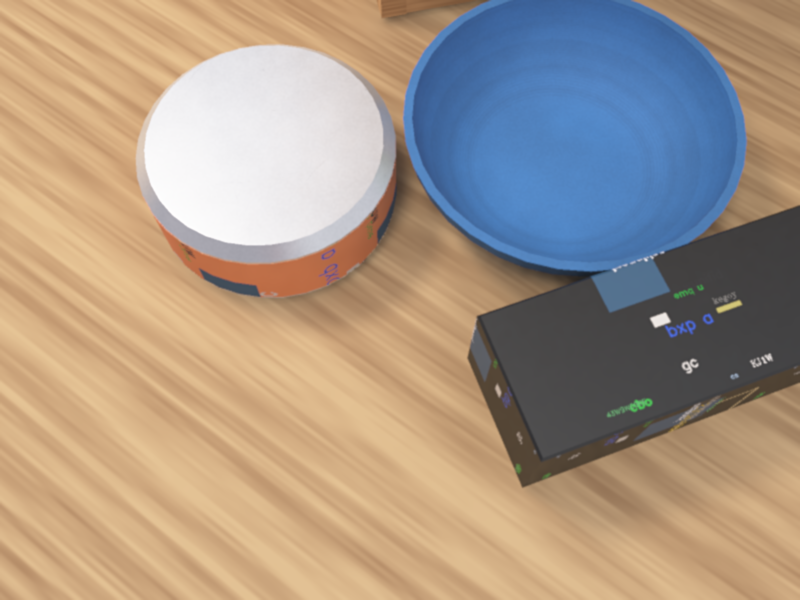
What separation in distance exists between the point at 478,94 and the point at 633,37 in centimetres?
5.9

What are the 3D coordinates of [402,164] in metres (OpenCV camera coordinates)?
(0.001, -0.050, 0.300)

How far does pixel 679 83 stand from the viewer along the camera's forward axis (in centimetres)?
29.1

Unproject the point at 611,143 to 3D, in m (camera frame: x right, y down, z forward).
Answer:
(0.078, -0.058, 0.299)

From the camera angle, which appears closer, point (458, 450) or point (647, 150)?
point (458, 450)

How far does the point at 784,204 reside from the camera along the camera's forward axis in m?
0.293

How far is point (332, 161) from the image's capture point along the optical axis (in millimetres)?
259

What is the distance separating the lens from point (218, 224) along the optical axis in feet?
0.819

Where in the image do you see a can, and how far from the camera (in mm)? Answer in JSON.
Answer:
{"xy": [270, 169], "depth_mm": 258}

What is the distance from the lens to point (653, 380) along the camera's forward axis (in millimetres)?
226

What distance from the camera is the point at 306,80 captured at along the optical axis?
0.892ft

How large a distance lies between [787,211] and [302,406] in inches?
6.41

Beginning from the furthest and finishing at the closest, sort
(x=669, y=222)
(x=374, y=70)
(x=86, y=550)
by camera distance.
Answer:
(x=374, y=70)
(x=669, y=222)
(x=86, y=550)

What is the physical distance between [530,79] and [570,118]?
21 mm

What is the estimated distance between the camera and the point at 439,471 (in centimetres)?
25.4

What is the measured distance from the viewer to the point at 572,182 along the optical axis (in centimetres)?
29.2

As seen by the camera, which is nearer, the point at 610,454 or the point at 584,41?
the point at 610,454

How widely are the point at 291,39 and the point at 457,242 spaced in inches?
4.37
